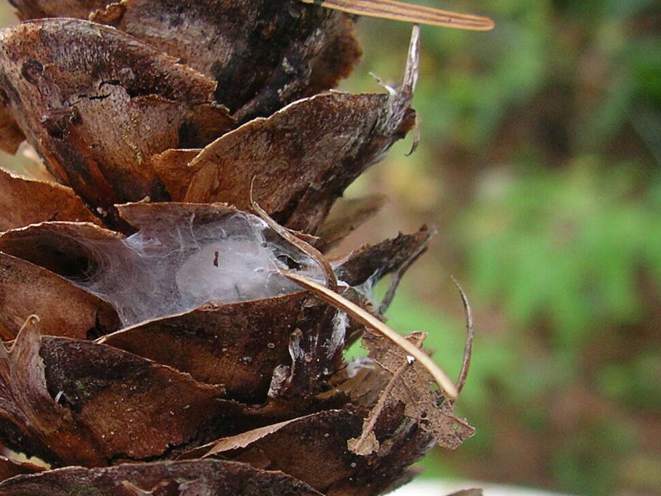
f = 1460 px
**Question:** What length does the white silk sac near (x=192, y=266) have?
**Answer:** 17 millimeters

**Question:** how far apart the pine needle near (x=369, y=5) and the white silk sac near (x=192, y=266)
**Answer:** 23 millimeters

